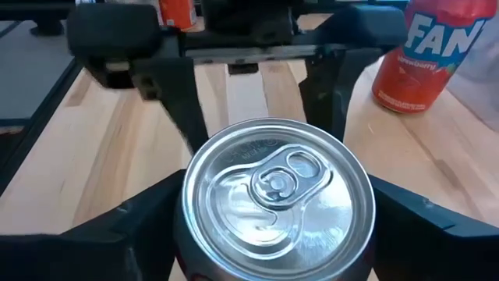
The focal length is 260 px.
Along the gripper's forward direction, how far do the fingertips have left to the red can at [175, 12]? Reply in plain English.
The red can at [175, 12] is 32.7 centimetres ahead.
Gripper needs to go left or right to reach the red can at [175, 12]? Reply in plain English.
It's left for the red can at [175, 12].
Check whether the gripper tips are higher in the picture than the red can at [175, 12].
No.
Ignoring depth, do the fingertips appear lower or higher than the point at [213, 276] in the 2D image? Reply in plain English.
The fingertips are higher in the 2D image.
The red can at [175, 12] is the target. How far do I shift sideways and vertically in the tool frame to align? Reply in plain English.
Move 11.9 centimetres left and 10.2 centimetres up.
